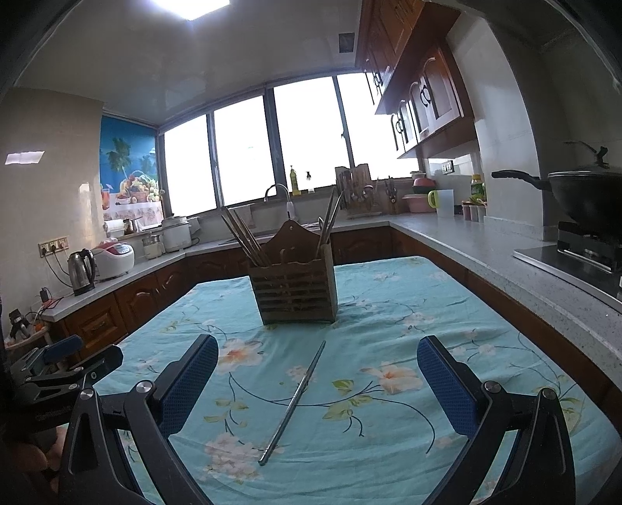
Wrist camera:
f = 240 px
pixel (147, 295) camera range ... 45.6 in.
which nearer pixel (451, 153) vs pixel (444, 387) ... Pixel (444, 387).
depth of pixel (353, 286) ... 22.6 in.
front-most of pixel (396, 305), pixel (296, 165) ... Pixel (396, 305).
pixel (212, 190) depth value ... 85.5 in.
